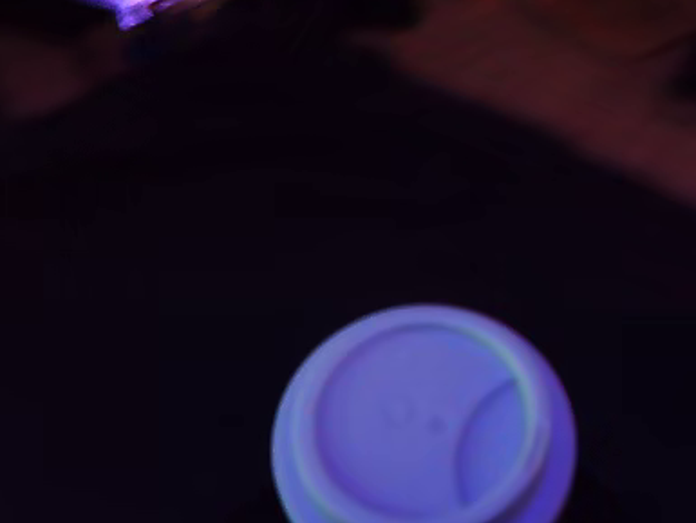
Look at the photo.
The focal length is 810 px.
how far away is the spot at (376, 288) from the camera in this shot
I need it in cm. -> roughly 33.4 cm
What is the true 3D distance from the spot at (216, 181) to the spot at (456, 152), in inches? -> roughly 4.5 in
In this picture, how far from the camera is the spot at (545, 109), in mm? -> roughly 432 mm
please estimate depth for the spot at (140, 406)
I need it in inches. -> roughly 11.7 in
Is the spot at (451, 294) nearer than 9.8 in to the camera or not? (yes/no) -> no
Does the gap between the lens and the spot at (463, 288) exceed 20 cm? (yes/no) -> yes
